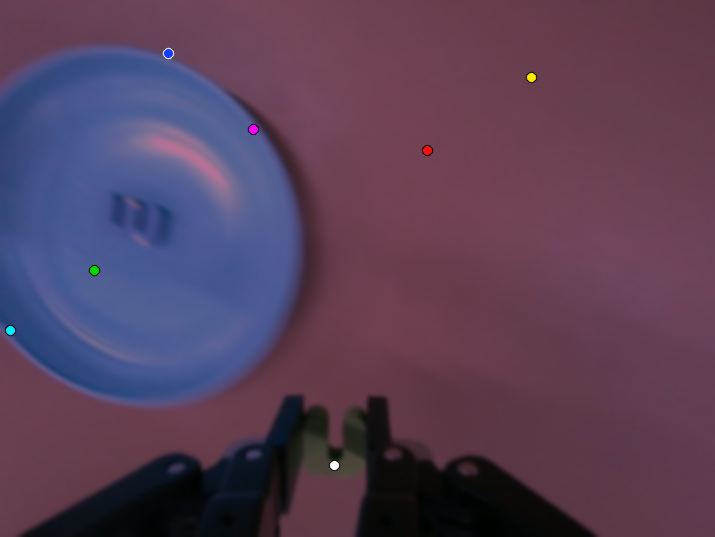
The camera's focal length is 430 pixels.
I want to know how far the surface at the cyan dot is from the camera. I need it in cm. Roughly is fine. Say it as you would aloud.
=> twenty-six centimetres
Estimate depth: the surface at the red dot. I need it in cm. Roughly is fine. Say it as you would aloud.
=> twenty-four centimetres
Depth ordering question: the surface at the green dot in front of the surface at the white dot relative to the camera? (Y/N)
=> N
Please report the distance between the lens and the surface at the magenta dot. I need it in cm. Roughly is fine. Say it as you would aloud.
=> twenty-two centimetres
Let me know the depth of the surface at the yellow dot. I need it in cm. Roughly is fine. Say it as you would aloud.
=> twenty-three centimetres
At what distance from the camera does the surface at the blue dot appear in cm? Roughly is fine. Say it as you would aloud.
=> twenty-four centimetres
